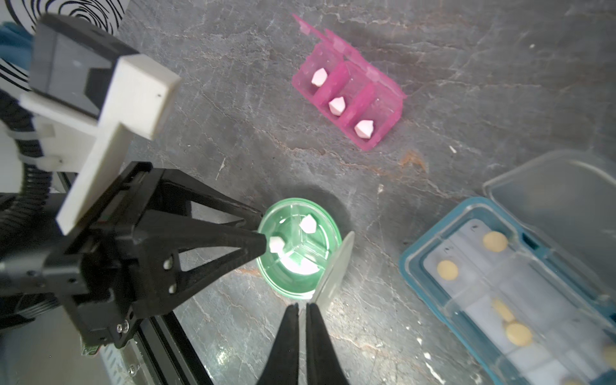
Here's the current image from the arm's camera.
Does the blue pillbox located at column 430, row 266 lie on the left-hand or right-hand side of the gripper?
=> right
tcp to the loose white pills located at column 308, row 223 along the approach axis, how far
=> 0.082 meters
With 0.1 meters more along my pointing direction, would I still be short of the blue pillbox located at column 430, row 266?
=> no
How far to the side of the end effector does the loose white pills located at column 308, row 223 lie?
=> right by 0.004 meters
